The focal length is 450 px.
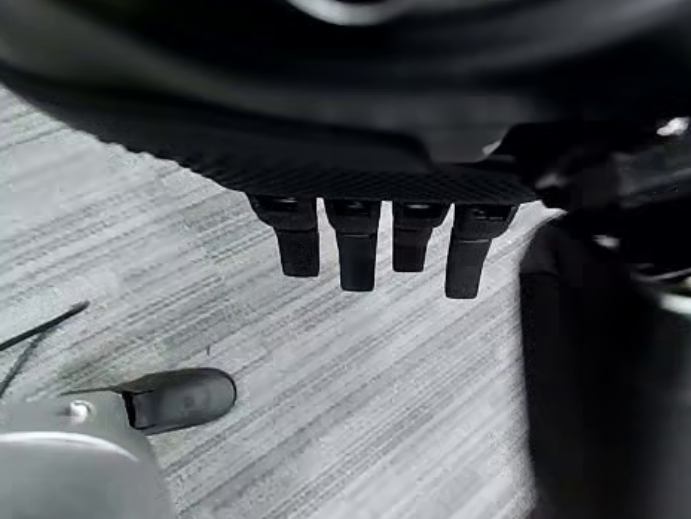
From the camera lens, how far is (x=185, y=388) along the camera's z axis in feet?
1.843

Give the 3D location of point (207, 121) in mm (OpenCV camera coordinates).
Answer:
(-18, -19, 66)

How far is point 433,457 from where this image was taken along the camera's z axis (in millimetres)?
659

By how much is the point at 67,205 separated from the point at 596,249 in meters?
0.651

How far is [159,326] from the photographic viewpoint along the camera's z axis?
23.75 inches

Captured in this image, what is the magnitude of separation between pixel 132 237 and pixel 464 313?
0.472 m

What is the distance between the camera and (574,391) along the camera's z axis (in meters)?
0.081

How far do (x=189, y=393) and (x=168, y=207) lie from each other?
0.236 meters

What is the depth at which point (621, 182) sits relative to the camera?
59 millimetres

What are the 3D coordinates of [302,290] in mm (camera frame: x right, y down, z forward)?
(-57, 45, 646)

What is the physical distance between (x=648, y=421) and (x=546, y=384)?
2.1 cm

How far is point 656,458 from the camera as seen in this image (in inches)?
2.84

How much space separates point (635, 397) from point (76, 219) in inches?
25.60

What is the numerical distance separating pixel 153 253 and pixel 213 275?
73 millimetres

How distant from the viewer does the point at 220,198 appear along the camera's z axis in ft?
2.106

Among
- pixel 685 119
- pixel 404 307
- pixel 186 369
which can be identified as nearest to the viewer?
pixel 685 119

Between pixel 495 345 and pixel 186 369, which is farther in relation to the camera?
pixel 495 345

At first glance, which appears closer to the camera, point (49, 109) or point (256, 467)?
point (49, 109)

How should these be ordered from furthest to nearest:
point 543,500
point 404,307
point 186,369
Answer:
1. point 404,307
2. point 186,369
3. point 543,500

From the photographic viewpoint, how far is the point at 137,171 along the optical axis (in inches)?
24.58

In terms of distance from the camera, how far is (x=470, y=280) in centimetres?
17.4

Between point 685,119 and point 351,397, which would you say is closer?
point 685,119

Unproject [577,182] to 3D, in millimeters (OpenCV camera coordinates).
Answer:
(34, -11, 63)
